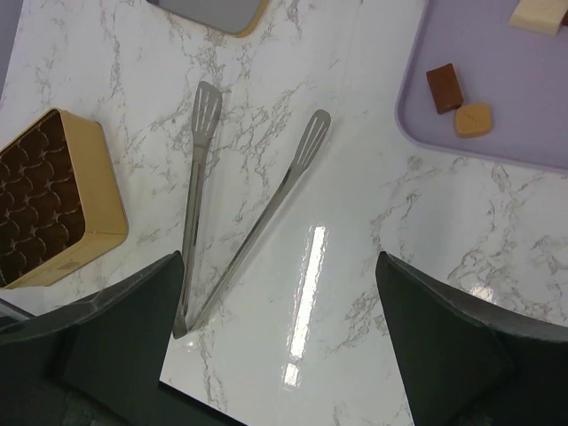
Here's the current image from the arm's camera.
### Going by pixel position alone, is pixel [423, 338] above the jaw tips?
no

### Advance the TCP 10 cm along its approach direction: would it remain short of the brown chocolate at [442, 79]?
yes

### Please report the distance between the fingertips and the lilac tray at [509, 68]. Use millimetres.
266 mm

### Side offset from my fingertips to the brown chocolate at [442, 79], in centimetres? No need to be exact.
right by 13 cm

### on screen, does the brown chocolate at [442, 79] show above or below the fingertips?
above

